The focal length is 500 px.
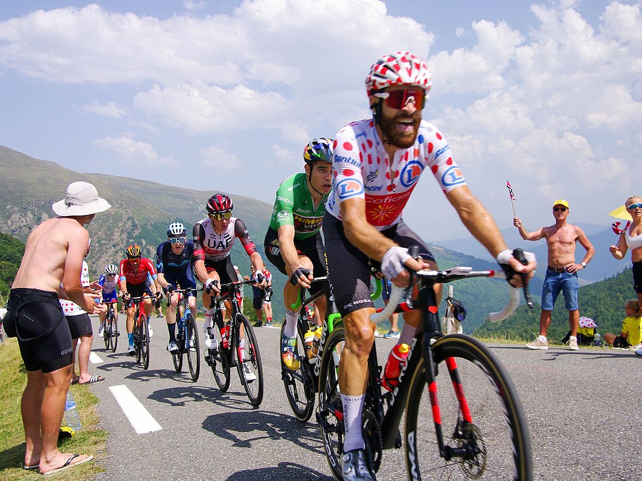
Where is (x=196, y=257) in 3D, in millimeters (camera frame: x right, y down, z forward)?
(-1627, 220, 6539)

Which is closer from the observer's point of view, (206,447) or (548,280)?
(206,447)

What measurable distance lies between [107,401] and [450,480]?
17.5 ft

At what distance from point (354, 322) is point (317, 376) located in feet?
5.35

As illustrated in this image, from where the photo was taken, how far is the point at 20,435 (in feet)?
17.0

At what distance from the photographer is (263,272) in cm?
588

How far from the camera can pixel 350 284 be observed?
9.80 ft

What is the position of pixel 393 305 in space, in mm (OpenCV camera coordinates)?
(321, 289, 2242)

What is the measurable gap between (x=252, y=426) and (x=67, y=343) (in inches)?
73.9

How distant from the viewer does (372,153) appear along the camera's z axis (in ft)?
9.95

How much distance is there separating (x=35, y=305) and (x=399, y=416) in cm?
293

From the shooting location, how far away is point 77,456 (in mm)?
4128

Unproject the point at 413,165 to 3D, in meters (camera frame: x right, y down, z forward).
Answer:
(0.56, -0.46, 3.09)

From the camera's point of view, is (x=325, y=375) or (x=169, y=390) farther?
(x=169, y=390)

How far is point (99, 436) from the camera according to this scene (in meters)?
4.75

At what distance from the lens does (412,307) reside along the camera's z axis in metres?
2.52

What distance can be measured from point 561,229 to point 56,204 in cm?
817

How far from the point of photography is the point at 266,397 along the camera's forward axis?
238 inches

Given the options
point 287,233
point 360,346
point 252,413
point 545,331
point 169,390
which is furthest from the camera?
point 545,331

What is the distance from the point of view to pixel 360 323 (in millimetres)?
2859

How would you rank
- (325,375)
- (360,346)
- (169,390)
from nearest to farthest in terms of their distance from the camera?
(360,346)
(325,375)
(169,390)

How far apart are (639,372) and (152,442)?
5.71 m

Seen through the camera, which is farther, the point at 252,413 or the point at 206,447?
the point at 252,413
